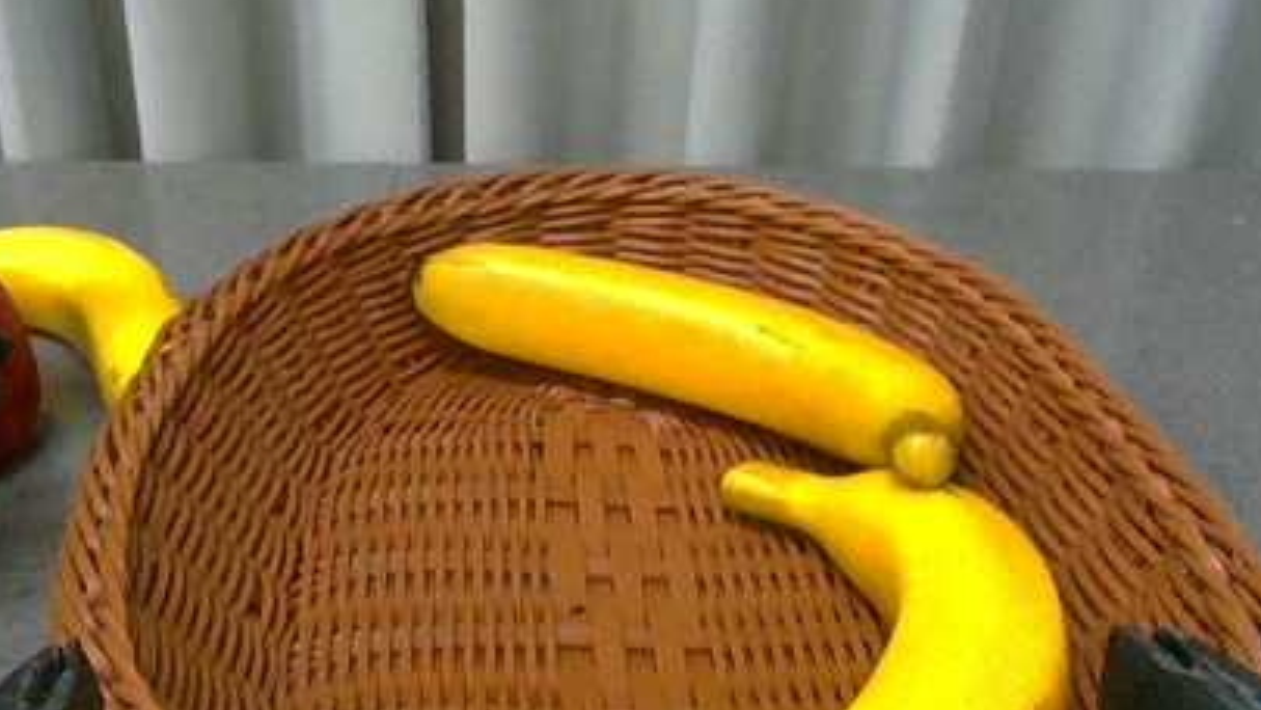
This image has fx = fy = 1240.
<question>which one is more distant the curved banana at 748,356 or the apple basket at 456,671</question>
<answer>The curved banana is farther.</answer>
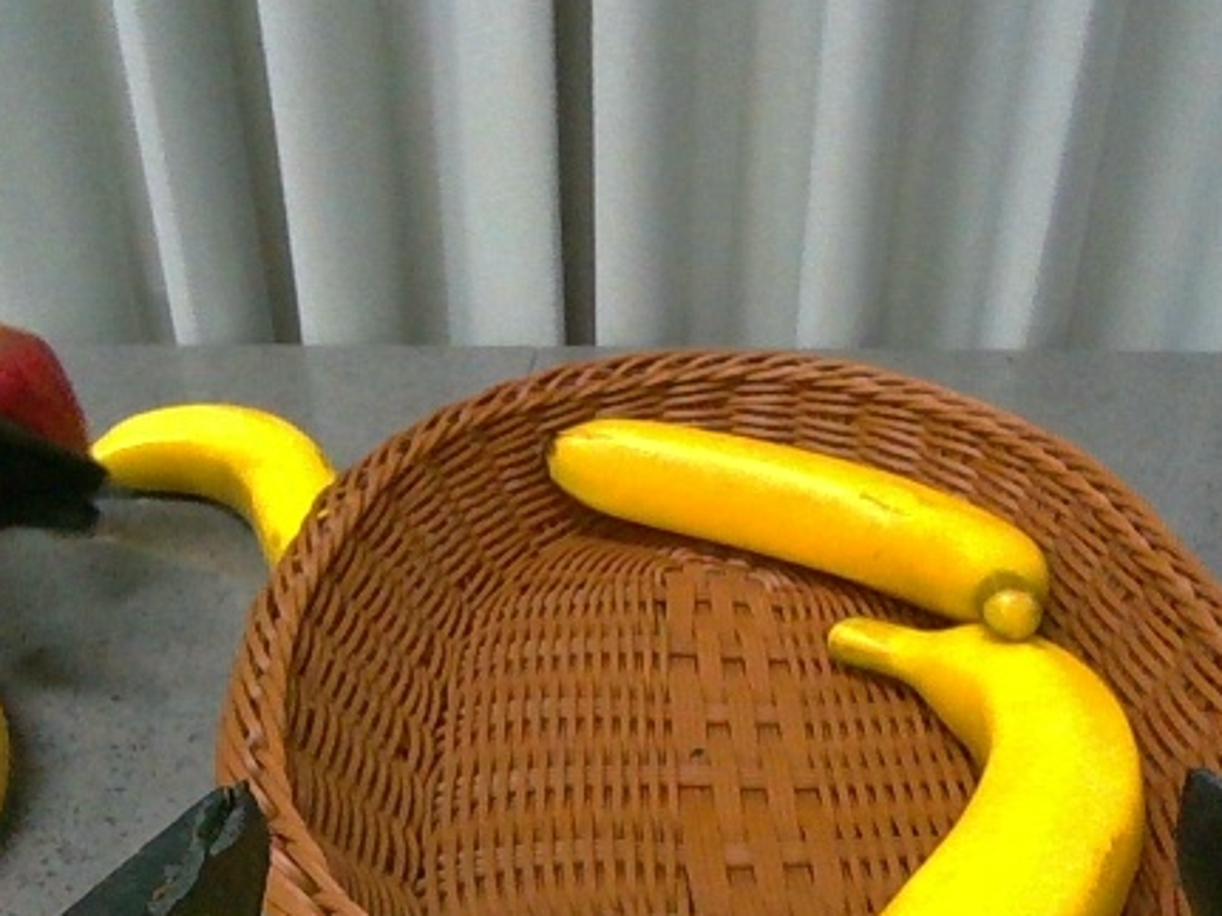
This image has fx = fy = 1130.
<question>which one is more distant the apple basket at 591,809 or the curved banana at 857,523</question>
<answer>The curved banana is farther.</answer>
